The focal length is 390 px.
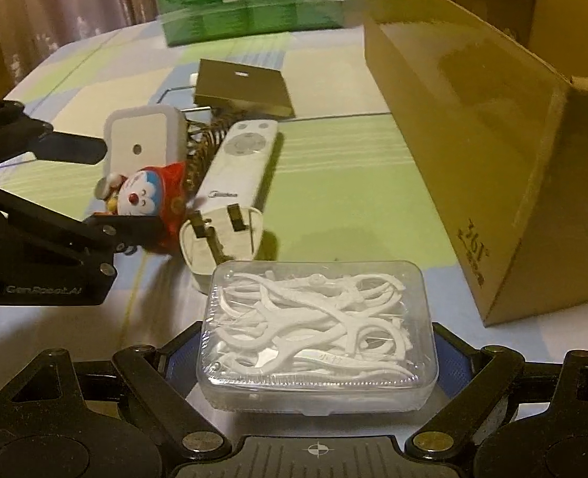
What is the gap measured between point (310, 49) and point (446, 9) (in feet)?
1.069

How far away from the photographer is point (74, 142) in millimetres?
208

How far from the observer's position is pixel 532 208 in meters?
0.121

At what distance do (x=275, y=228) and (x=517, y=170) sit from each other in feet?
0.501

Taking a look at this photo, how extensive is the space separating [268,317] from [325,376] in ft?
0.091

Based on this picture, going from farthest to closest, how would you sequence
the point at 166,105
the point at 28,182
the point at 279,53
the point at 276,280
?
the point at 279,53
the point at 28,182
the point at 166,105
the point at 276,280

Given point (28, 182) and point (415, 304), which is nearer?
point (415, 304)

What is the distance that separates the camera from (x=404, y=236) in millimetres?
229

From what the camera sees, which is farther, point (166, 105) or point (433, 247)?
point (166, 105)

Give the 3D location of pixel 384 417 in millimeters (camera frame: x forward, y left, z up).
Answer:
(138, -34, -69)

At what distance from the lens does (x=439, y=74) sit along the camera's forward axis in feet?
0.602

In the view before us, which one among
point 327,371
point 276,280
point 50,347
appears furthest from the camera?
point 50,347

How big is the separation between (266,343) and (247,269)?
3.2 cm

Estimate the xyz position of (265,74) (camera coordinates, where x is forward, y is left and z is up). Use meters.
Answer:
(0.374, 0.030, 0.166)

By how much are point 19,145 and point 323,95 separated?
27.4 centimetres

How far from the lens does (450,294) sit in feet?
0.642

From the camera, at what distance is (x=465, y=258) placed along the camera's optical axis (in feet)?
0.644

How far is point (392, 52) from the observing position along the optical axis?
0.910 ft

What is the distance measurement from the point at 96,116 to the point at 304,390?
0.413 m

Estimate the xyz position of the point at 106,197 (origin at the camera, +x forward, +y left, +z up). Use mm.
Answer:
(240, 125, 27)

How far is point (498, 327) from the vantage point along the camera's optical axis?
177 mm

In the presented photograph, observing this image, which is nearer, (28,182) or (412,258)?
(412,258)

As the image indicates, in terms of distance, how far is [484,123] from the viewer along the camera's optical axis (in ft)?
0.478
